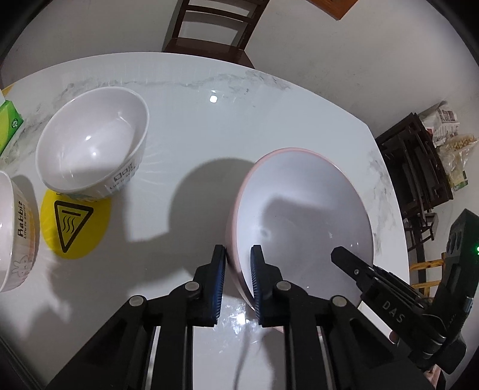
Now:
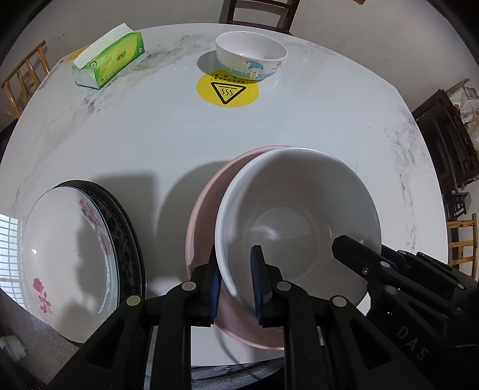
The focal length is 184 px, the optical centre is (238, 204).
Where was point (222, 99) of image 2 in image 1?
[62, 242]
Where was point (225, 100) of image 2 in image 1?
[65, 245]
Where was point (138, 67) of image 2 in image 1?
[9, 155]
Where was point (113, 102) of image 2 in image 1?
out of view
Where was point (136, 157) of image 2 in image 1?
out of view
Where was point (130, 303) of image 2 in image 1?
on the gripper
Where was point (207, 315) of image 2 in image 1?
on the gripper
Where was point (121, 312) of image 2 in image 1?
on the gripper
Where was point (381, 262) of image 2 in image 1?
on the gripper
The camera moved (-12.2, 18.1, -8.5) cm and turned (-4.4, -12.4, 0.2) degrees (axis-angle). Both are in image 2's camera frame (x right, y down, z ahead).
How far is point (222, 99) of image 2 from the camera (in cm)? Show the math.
Match in image 1: (62, 242)
Lens distortion: too large to triangulate
Estimated depth ≈ 23.9 cm
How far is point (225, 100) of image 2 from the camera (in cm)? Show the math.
Match in image 1: (65, 245)
Lens distortion: too large to triangulate
Estimated depth ≈ 23.9 cm
